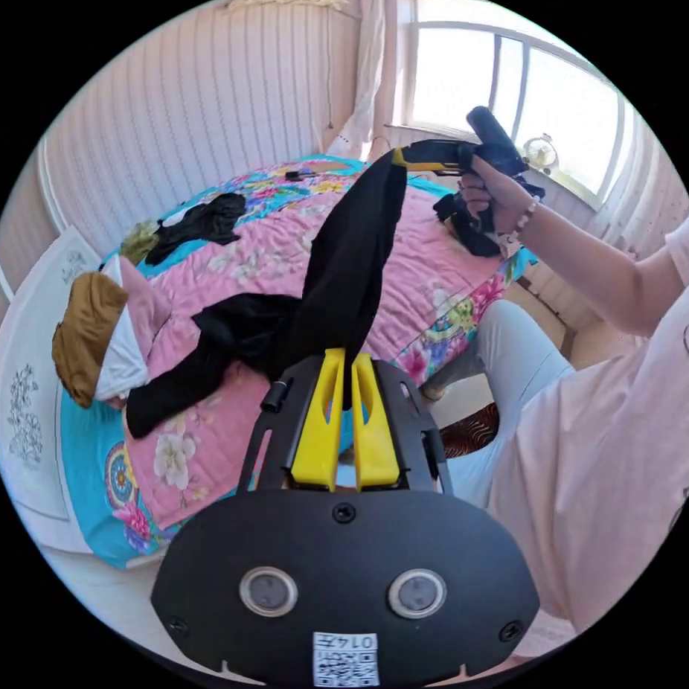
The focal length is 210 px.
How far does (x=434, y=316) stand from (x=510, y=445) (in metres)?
0.356

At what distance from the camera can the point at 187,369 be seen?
407 millimetres

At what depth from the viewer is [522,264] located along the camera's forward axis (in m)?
0.695

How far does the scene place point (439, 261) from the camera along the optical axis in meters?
0.620

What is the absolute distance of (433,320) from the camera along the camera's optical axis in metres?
0.514

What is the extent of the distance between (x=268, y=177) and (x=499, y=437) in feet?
6.318

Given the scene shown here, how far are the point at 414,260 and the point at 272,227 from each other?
57.8cm

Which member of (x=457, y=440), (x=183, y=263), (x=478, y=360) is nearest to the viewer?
(x=457, y=440)

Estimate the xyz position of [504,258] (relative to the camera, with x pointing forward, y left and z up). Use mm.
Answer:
(634, -624, 341)

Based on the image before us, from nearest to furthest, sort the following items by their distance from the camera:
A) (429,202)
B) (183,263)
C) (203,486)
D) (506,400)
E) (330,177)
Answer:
(203,486), (506,400), (183,263), (429,202), (330,177)

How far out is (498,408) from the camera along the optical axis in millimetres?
408

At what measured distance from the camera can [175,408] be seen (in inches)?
14.80

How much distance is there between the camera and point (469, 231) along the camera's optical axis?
25.14 inches

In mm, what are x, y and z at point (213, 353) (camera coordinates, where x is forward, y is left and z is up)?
(426, 300, -18)

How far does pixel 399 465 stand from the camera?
6.3cm

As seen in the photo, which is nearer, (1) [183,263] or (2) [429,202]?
(1) [183,263]

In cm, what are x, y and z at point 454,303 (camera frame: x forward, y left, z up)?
(54.6, -31.4, 11.8)

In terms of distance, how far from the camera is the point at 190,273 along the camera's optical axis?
0.651m

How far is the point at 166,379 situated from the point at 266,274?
1.370 ft

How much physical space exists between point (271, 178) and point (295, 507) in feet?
5.909

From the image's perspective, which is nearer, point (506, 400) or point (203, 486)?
point (203, 486)

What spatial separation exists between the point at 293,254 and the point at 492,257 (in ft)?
2.448

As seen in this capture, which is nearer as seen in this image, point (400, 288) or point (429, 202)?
point (400, 288)
